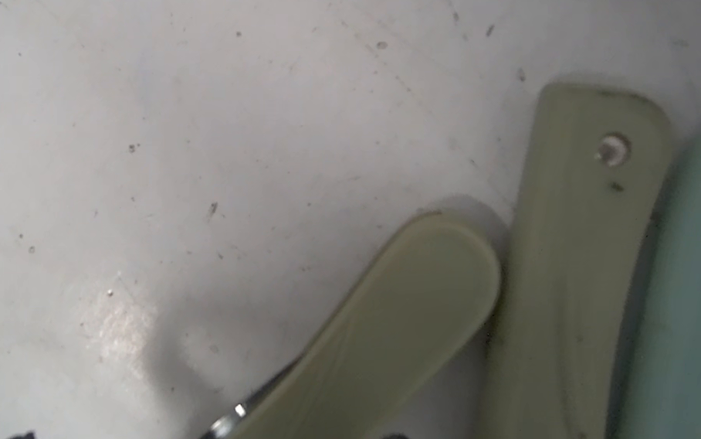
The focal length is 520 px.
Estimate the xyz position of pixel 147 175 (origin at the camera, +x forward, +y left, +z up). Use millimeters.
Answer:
(116, 48, 10)

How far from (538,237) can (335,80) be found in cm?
4.9

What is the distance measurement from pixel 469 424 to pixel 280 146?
68mm

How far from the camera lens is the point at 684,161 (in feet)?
0.392

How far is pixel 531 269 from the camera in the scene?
0.113 m

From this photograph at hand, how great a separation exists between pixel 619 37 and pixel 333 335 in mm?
79

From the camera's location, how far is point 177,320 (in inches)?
4.72

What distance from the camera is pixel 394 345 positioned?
114 mm

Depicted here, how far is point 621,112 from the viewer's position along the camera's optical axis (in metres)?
0.112

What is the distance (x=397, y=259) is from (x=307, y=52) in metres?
0.046

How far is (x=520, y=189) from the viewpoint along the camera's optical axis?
11.8 centimetres

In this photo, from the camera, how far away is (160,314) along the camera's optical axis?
0.393 ft

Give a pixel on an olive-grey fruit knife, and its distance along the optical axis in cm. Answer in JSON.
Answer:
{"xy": [320, 404], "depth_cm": 11.5}

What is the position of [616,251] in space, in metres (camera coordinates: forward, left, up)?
(0.113, -0.046, -0.005)

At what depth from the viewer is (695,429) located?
0.379 ft
